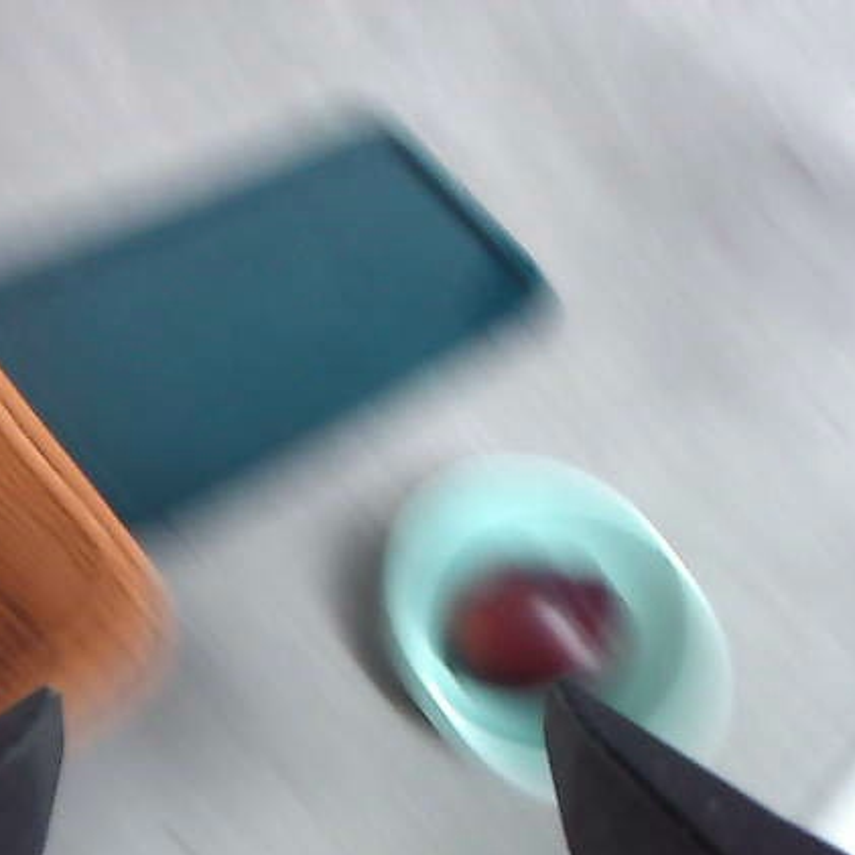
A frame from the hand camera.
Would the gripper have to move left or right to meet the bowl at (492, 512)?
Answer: Right.
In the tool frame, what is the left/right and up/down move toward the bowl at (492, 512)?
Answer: 8.4 centimetres to the right, 8.8 centimetres down.
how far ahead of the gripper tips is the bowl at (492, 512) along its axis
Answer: ~28.9 centimetres.
